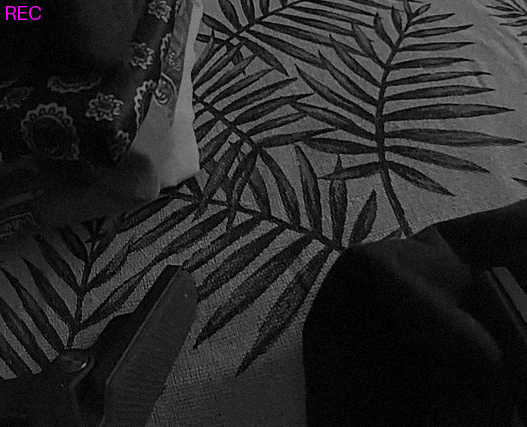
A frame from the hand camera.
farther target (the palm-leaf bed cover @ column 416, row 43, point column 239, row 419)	The palm-leaf bed cover @ column 416, row 43.
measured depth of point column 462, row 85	161 millimetres.
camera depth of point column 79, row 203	124 millimetres.
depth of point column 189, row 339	119 millimetres.
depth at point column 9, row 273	131 millimetres.
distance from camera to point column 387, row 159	144 millimetres.
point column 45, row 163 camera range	109 millimetres.
